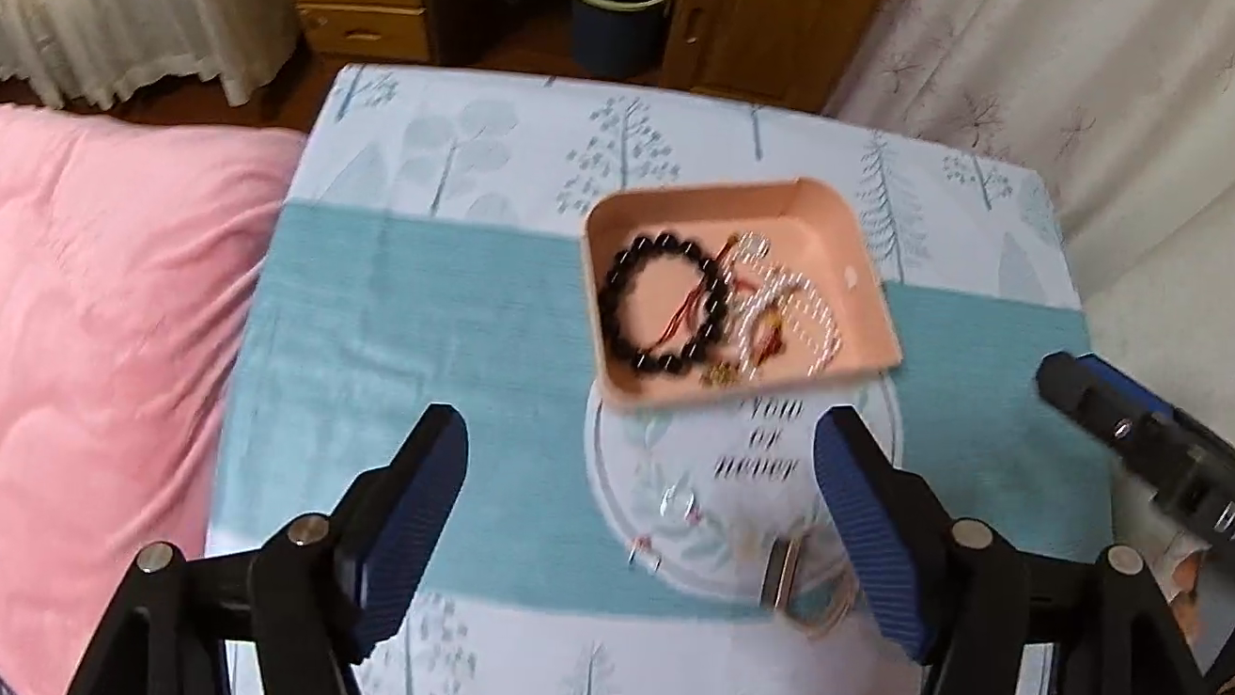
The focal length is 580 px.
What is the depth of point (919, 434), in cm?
34.5
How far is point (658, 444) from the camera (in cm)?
32.4
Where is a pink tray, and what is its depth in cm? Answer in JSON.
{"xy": [812, 229], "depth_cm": 39.8}
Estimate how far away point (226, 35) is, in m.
0.933
